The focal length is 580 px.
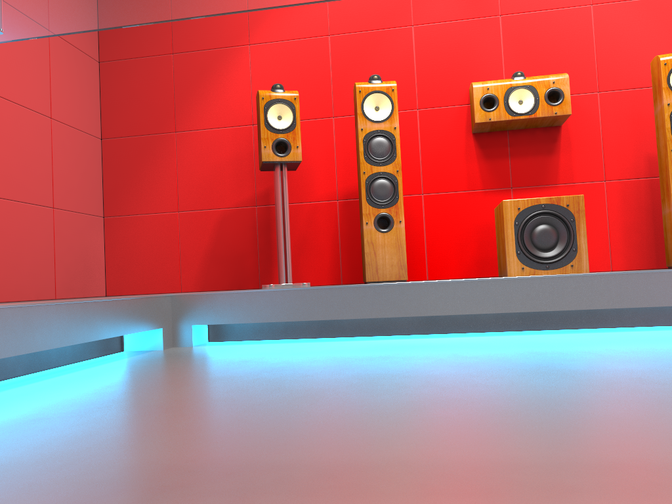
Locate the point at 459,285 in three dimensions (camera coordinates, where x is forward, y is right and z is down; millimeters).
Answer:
(2545, 538, 145)

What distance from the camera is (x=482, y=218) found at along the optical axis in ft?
10.9

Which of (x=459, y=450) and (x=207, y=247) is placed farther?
(x=207, y=247)

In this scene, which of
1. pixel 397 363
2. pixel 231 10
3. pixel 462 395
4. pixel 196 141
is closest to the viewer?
pixel 231 10

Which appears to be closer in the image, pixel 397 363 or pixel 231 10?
pixel 231 10

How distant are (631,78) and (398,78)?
1284mm

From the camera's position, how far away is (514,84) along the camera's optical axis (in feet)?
10.1

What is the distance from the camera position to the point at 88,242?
3506 millimetres

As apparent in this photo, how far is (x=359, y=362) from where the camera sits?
6.30 ft

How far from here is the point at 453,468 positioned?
0.81m

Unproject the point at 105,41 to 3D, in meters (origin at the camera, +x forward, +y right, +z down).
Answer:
(3.73, -1.48, -1.35)

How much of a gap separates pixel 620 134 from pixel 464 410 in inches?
103

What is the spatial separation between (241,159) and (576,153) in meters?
1.94

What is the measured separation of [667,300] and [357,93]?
1.67 meters

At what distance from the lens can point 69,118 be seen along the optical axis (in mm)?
3382

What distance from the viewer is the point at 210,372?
1.87 metres

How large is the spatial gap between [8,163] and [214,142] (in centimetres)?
115

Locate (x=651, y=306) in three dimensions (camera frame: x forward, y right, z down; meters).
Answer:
(2.42, 1.31, 0.23)

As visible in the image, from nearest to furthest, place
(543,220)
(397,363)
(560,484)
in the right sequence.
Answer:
(560,484), (397,363), (543,220)

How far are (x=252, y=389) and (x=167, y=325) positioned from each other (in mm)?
1311

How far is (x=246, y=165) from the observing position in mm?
3548

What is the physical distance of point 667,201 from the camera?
2763mm
